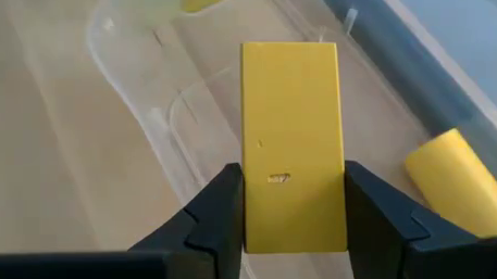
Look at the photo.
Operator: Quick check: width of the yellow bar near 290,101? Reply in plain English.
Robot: Side to side, the width of the yellow bar near 290,101 is about 1.1 inches.
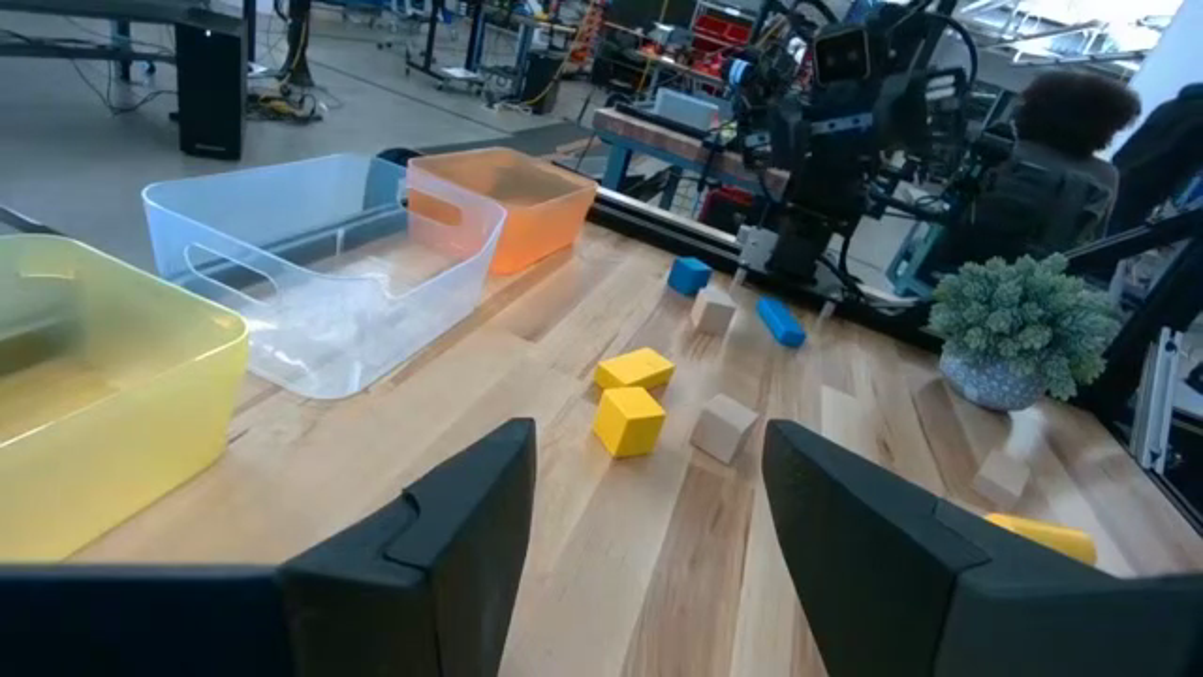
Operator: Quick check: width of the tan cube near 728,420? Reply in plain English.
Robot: Side to side, the width of the tan cube near 728,420 is about 1.2 inches.
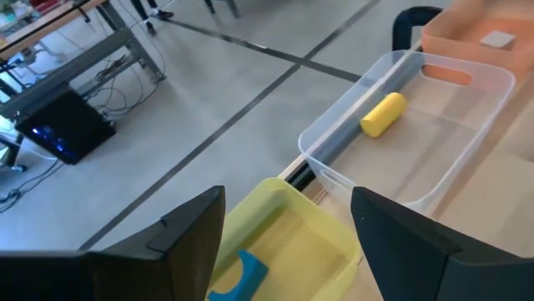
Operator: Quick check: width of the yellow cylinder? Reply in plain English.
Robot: Side to side, the width of the yellow cylinder is about 1.2 inches.
